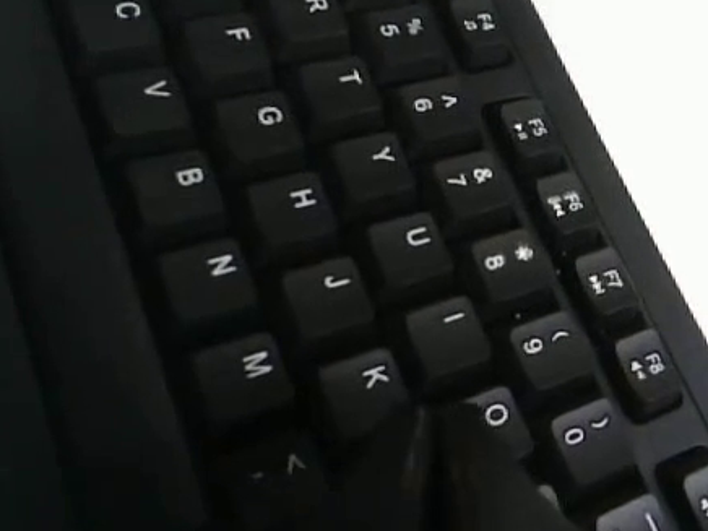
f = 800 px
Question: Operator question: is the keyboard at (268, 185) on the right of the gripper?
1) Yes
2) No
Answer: 2) No

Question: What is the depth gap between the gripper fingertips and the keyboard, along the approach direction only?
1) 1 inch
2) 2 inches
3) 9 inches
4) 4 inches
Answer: 2) 2 inches

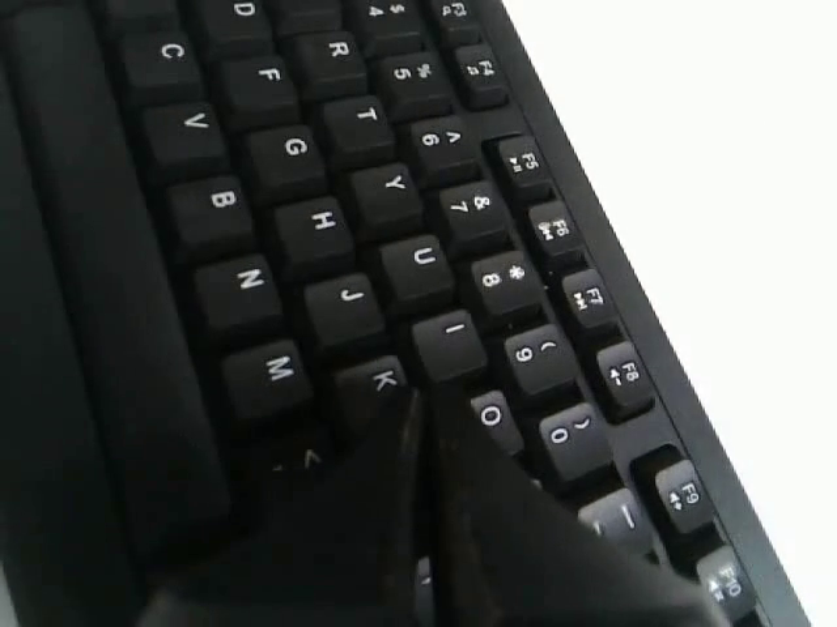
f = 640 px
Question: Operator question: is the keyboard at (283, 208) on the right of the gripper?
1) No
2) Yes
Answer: 1) No

